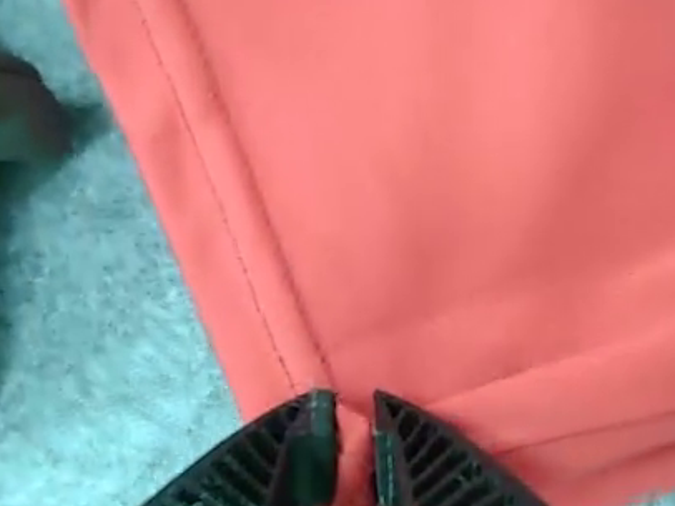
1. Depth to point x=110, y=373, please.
From the lens, point x=110, y=373 is about 14.7 cm away.
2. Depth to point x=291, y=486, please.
From the lens, point x=291, y=486 is about 10.8 cm away.
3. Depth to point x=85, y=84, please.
From the lens, point x=85, y=84 is about 14.2 cm away.
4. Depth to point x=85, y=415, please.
From the lens, point x=85, y=415 is about 14.8 cm away.
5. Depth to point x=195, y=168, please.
From the lens, point x=195, y=168 is about 13.0 cm away.
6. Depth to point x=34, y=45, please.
From the lens, point x=34, y=45 is about 14.3 cm away.
